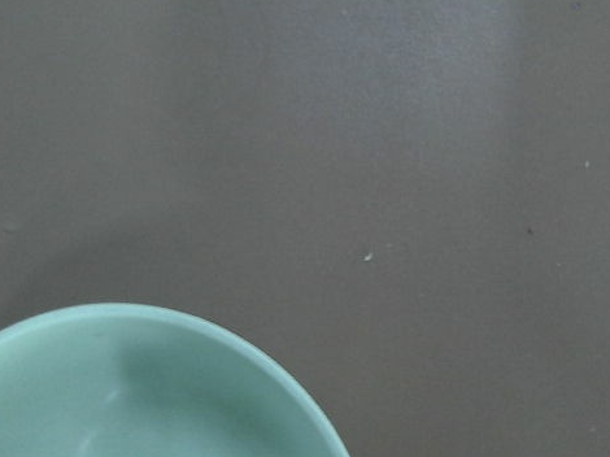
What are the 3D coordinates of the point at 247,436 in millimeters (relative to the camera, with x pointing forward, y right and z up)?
(195, -19, -68)

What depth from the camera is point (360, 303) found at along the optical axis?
0.21 meters

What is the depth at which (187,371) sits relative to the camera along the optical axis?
0.19m

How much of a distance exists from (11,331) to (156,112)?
0.301ft

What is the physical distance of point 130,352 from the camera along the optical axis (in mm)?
185

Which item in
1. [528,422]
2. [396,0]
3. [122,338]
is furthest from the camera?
[396,0]

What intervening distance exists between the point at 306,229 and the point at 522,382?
0.301 feet

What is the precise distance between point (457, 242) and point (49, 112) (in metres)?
0.15

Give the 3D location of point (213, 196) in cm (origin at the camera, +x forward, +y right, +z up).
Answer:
(21.6, -3.3, 1.1)

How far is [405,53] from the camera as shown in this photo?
221 mm

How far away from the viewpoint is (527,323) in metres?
0.21

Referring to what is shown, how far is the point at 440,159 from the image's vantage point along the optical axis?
0.22 metres

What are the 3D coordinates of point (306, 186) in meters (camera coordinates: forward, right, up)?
(0.216, 0.001, 0.015)

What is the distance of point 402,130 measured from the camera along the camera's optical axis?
217 mm

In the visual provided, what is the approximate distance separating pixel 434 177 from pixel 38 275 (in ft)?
0.47

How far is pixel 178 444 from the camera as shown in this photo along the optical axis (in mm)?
193

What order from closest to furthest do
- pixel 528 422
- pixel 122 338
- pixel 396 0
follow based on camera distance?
1. pixel 122 338
2. pixel 528 422
3. pixel 396 0

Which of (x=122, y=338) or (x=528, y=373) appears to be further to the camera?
(x=528, y=373)

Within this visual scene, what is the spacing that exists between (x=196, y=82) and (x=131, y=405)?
0.12 m

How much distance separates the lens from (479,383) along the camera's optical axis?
0.672 ft

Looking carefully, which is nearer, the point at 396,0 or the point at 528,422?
the point at 528,422

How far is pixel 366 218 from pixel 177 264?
6.9cm

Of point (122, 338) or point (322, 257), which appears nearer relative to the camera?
point (122, 338)
